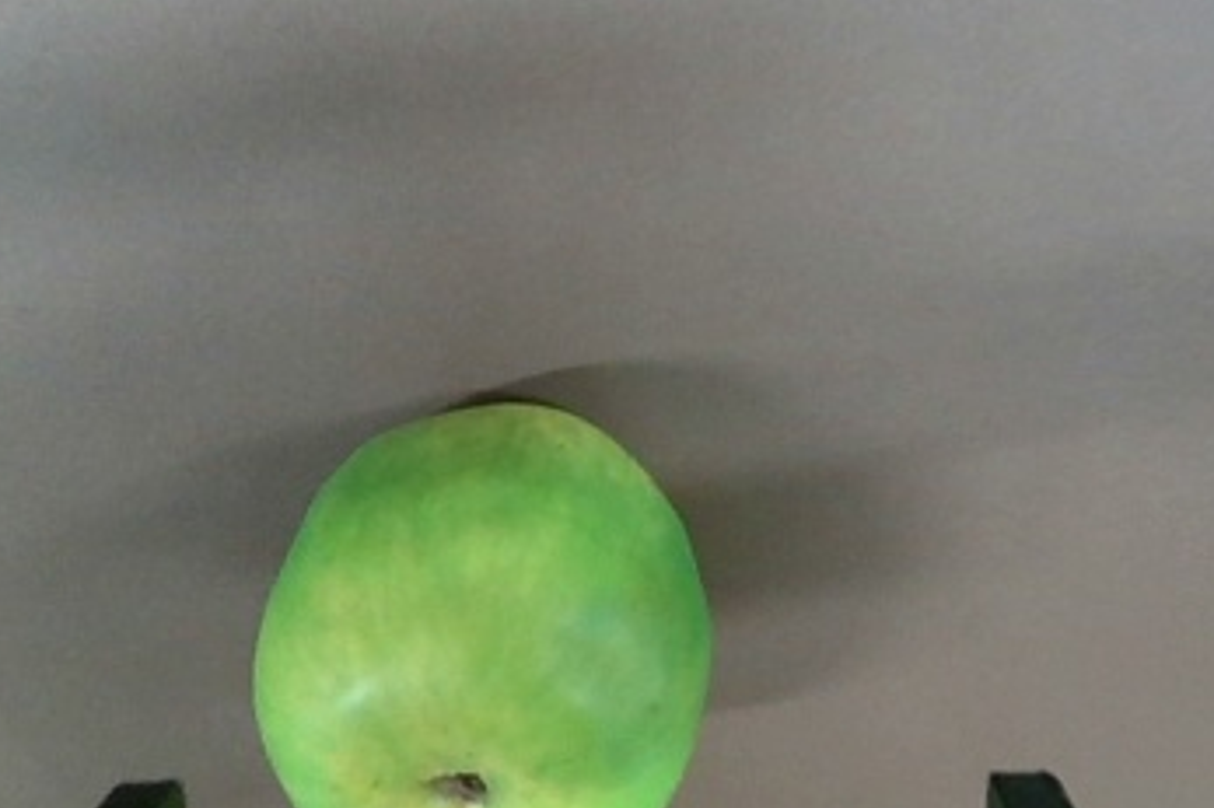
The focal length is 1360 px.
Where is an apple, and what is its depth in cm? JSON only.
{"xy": [481, 659], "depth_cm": 20.3}
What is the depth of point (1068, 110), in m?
0.24
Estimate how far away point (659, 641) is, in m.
0.22
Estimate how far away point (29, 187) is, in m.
0.25
